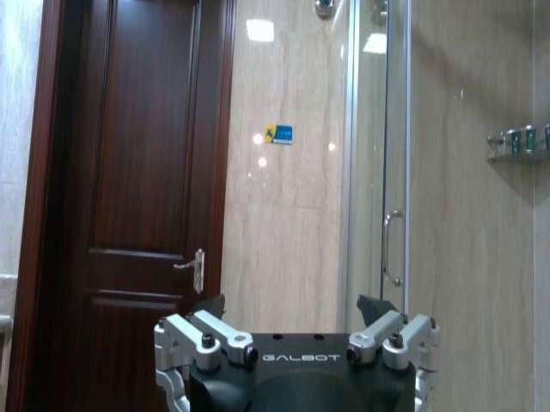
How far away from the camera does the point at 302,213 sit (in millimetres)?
1215

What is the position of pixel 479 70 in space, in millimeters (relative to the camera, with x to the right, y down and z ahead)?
(920, -476, 1273)

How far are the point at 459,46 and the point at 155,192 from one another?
4.876ft

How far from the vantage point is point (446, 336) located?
1.133m

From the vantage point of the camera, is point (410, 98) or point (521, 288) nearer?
point (410, 98)

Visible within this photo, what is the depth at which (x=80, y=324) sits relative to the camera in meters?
1.239

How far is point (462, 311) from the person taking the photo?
3.981 ft

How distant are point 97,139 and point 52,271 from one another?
18.83 inches

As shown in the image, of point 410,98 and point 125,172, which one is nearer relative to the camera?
point 410,98

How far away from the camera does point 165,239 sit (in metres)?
1.279

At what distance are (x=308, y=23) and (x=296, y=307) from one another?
95.7cm

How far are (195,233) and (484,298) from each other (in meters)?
1.305

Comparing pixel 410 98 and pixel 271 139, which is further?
pixel 271 139

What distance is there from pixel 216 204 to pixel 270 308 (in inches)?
15.69

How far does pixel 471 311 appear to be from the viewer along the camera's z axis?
1.215m

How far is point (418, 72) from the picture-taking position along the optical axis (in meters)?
1.262

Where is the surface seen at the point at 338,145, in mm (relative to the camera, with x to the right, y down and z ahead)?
(269, -214, 1245)

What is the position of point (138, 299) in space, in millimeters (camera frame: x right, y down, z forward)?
(-627, 306, 1255)

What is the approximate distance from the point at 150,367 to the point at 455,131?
1583 mm

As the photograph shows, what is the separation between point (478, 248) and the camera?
123.8cm

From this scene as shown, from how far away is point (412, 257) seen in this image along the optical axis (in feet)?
4.006
